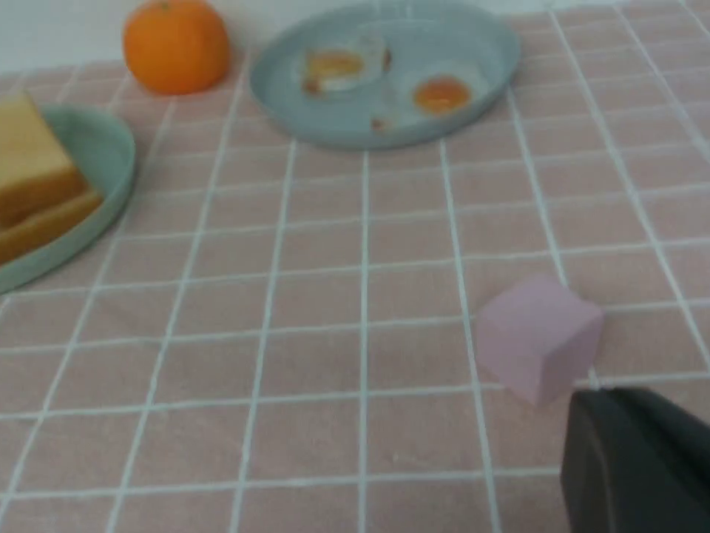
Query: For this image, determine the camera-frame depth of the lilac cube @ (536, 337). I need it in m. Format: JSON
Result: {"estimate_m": 0.255}
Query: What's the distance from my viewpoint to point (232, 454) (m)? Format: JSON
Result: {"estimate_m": 0.274}
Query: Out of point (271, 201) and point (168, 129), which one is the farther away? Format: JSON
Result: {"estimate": "point (168, 129)"}
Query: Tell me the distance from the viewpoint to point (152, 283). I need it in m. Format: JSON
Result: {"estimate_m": 0.357}
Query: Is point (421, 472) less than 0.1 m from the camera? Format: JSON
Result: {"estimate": false}
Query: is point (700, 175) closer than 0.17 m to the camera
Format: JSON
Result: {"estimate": false}
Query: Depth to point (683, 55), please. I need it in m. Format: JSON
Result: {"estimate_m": 0.468}
